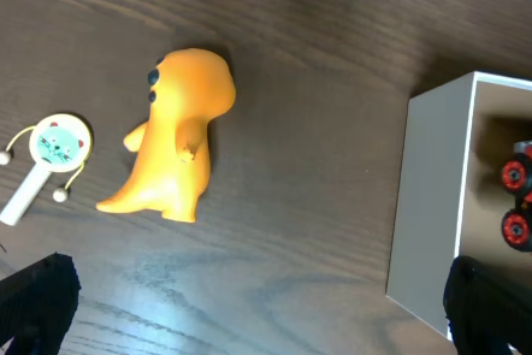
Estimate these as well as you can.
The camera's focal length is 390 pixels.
The white stick handle located at (34,181) lies to the gripper's left.
The fingertips would draw even with the small white rattle toy located at (61,136) after a forward move of 231 mm.
The white stick handle located at (34,181) appears at a camera distance of 328 mm.
To grasp the small white rattle toy located at (61,136), the jaws have to slide left.
